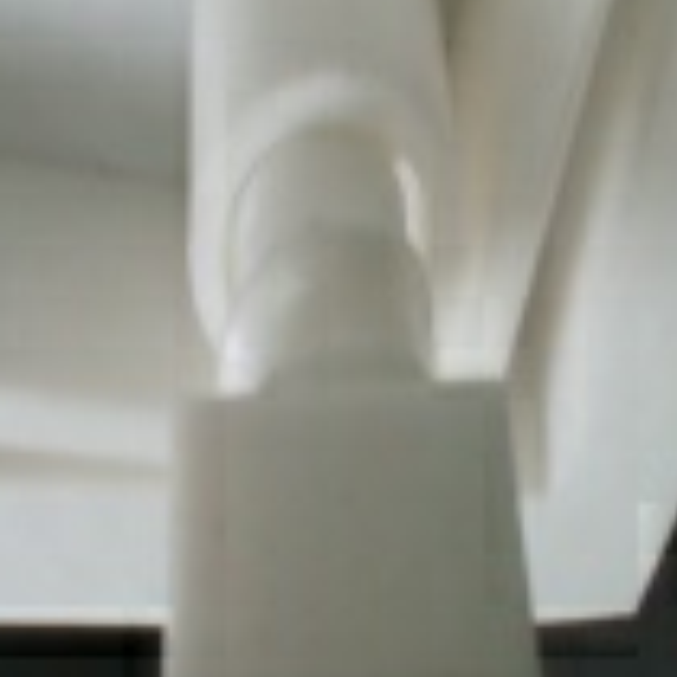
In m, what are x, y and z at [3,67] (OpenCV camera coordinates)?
(-0.046, -0.021, 0.140)

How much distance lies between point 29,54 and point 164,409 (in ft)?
0.110

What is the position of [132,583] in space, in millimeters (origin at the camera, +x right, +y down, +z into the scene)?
(-31, 21, 149)

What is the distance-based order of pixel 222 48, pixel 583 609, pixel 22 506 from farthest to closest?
pixel 583 609
pixel 22 506
pixel 222 48

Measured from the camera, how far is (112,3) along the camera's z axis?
137mm

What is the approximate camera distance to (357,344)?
0.289ft

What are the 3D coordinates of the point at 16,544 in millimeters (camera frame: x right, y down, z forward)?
(-46, 17, 144)

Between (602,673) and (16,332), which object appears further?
(602,673)

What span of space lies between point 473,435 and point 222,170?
1.22 inches

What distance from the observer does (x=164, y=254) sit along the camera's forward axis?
144 mm

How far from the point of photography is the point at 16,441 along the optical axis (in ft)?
0.441

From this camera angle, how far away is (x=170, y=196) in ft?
0.488

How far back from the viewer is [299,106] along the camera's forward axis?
3.85 inches

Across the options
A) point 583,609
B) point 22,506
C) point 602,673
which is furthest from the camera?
point 602,673

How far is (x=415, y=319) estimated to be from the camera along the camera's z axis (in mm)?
93

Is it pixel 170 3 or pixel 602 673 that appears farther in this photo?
pixel 602 673

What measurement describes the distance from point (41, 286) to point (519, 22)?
65 mm

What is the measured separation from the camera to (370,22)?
0.345 feet

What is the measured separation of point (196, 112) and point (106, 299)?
28 mm

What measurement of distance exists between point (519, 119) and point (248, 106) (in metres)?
0.040

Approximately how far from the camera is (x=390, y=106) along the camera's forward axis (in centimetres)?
9.9

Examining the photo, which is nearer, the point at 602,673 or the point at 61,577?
the point at 61,577

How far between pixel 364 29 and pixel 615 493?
6.7 cm
